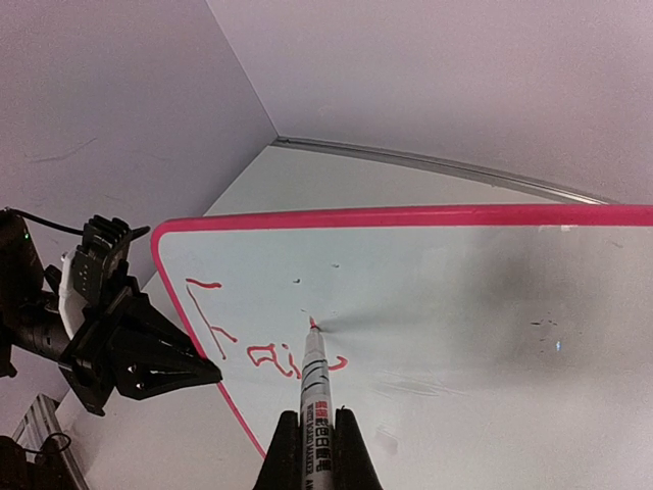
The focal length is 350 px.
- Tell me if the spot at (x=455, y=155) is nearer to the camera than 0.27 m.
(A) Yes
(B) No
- B
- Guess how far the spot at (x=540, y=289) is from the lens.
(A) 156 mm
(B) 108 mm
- B
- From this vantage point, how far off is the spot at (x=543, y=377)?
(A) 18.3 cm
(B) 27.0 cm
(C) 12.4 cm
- C
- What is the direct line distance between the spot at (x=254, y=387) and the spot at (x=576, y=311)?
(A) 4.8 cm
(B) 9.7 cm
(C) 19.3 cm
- C
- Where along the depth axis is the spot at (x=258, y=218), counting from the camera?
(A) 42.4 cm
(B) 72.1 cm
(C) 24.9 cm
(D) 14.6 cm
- D
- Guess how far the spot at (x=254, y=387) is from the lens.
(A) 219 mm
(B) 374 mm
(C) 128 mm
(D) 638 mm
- A
